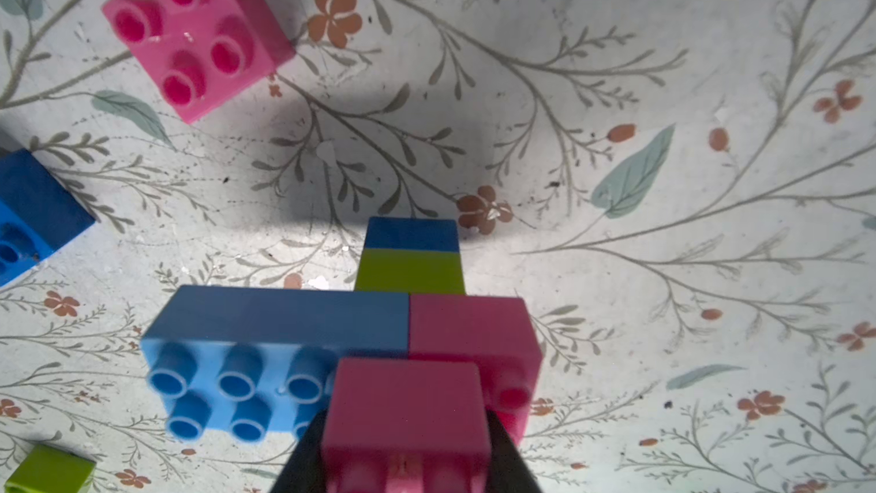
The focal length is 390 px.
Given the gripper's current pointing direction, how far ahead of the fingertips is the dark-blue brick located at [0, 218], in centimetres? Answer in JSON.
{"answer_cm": 4.6}
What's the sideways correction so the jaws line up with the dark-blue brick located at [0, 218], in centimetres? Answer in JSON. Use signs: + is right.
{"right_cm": -13.2}
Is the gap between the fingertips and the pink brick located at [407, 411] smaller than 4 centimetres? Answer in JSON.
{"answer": true}
